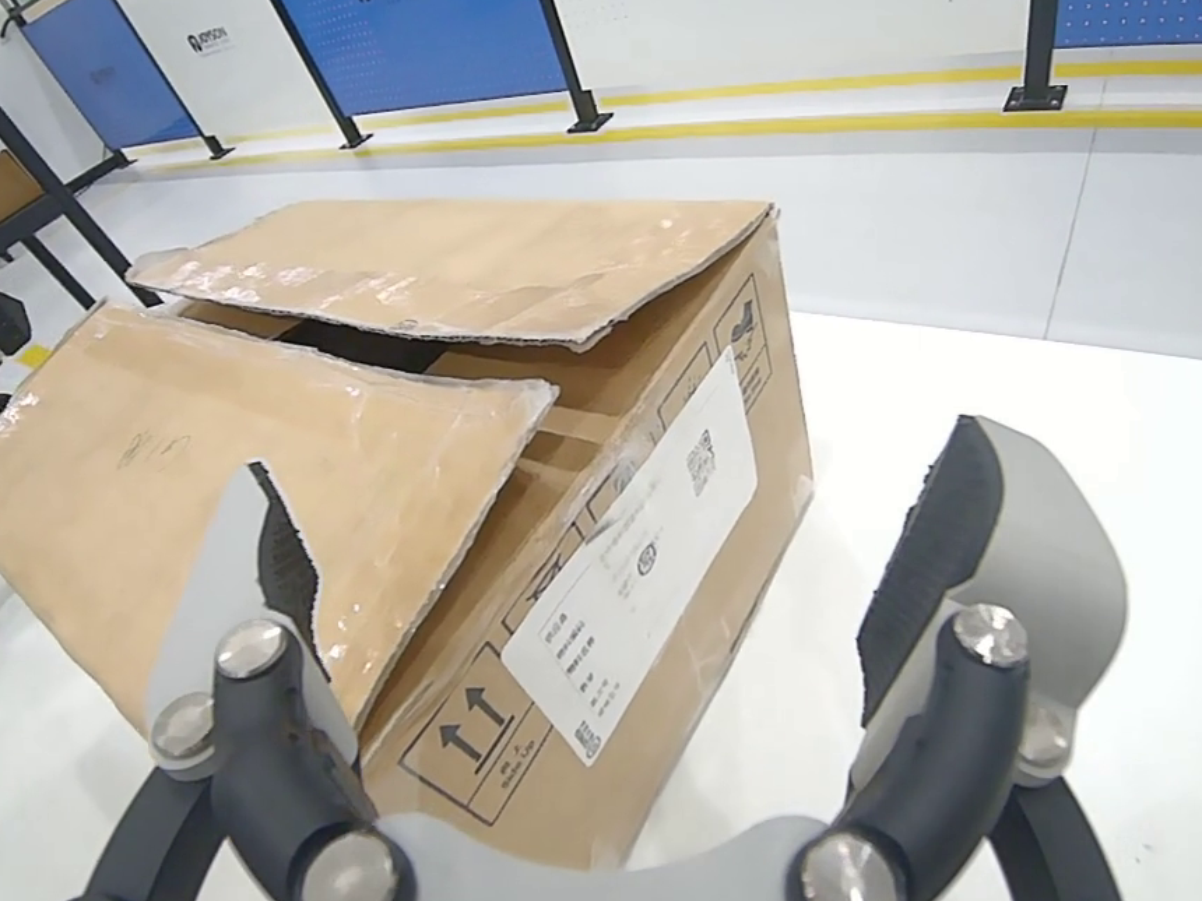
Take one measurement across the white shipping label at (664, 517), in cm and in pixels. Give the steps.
Physical size ≈ 11.9 cm
Endpoints: (544, 712), (740, 395)
Size in the image = √((740 - 544)² + (712 - 395)²) = 373 px
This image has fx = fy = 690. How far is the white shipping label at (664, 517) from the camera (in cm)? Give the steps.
Depth = focal length · physical size / size in the image = 690 · 11.9 / 373 = 22.0 cm
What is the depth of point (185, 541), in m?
0.20
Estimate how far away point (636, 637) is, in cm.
22.0
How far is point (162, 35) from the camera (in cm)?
324.2
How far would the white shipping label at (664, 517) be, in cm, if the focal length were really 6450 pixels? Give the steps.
Depth = focal length · physical size / size in the image = 6450 · 11.9 / 373 = 205.8 cm
